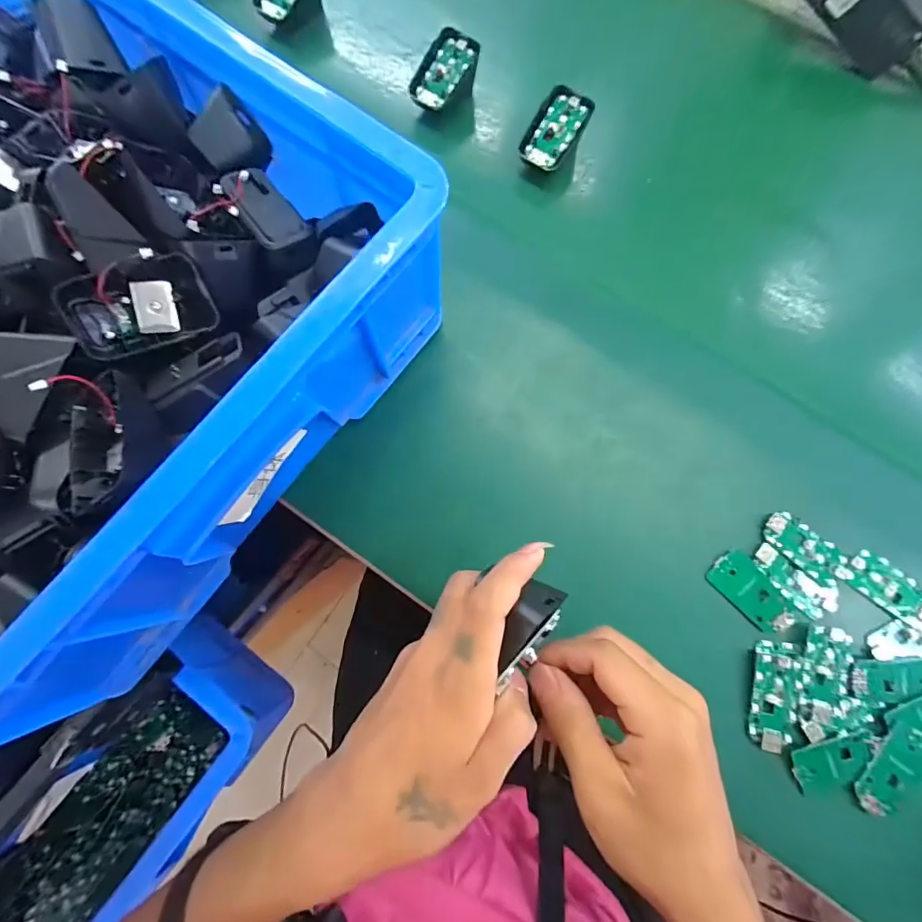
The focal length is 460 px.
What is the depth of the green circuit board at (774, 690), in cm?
32.3
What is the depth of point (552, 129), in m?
0.406
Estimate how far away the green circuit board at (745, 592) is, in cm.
33.8
